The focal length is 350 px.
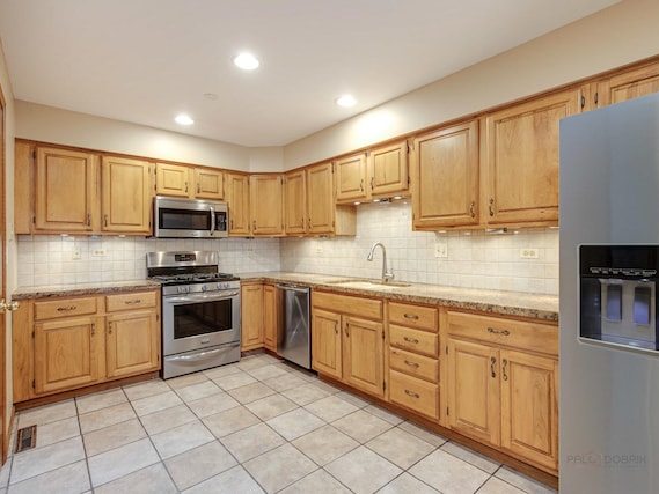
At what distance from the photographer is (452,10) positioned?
190 cm

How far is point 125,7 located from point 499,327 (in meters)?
2.71

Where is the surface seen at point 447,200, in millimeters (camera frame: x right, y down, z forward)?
(880, -345, 2573)

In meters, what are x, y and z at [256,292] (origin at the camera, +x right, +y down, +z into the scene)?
(-0.85, 0.53, 4.05)

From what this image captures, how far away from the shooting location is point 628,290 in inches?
55.0

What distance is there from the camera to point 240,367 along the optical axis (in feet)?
12.1

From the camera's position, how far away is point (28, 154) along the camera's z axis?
298 cm

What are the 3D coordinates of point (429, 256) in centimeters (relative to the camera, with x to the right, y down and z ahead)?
(87, 8, 303)

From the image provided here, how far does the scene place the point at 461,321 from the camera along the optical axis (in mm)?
2153

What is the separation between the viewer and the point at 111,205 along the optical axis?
339cm

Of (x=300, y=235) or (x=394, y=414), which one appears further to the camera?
(x=300, y=235)

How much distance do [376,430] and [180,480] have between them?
4.10 feet

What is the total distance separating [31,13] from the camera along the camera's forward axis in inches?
75.3

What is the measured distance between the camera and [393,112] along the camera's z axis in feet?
9.90

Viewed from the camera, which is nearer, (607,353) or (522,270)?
(607,353)

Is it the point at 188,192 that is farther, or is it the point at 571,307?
the point at 188,192

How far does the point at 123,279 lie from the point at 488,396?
3539mm

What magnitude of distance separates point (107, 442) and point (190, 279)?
66.3 inches

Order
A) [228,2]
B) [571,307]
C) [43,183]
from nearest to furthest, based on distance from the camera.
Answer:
[571,307] < [228,2] < [43,183]

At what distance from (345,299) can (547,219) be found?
1.61 metres

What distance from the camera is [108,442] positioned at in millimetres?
2288

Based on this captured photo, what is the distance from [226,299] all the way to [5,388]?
1.86 m

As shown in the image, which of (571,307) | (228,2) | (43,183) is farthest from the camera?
(43,183)
